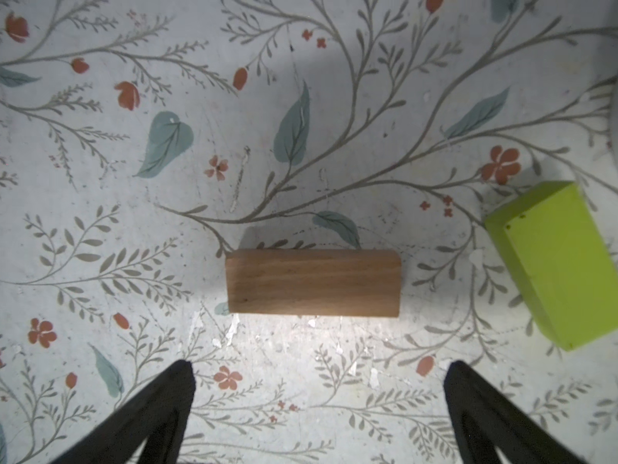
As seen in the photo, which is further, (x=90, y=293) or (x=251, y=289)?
(x=90, y=293)

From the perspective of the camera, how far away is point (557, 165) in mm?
105

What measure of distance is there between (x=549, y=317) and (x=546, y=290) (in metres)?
0.011

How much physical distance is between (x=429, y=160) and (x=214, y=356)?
140 mm

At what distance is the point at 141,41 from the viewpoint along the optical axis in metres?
0.115

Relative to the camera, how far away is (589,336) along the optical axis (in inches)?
4.00

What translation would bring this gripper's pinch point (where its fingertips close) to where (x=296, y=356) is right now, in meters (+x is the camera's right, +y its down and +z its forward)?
(-0.009, 0.011, 0.040)

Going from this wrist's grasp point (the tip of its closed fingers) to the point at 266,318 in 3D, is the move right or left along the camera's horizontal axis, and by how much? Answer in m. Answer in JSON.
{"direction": "left", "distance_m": 0.025}

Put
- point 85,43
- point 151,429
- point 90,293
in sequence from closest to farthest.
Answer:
point 151,429 < point 85,43 < point 90,293

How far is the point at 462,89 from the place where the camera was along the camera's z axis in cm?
10.4

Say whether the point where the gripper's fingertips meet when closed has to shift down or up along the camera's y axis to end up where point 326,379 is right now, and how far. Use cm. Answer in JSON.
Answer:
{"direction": "down", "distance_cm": 2.3}

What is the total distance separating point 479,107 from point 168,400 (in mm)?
151

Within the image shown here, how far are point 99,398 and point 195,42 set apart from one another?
0.601 ft

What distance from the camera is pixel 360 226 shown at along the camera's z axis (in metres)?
0.119

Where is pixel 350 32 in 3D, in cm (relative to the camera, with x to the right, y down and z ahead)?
(1.7, -7.7, 10.5)

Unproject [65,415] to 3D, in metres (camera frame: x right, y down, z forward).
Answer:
(-0.141, 0.100, 0.158)

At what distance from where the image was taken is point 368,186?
0.380 feet

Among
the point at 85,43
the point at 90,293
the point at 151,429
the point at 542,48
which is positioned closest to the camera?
the point at 151,429

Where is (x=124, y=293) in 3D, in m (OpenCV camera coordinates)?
(-0.095, 0.029, 0.139)

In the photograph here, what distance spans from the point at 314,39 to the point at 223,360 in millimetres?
150

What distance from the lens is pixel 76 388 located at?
0.154 metres

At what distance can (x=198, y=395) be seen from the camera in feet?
0.479

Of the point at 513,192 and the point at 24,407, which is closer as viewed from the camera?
the point at 513,192

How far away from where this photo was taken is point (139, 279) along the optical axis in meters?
0.137

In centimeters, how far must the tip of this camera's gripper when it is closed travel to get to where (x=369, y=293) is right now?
3.6

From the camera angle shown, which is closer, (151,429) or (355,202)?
(151,429)
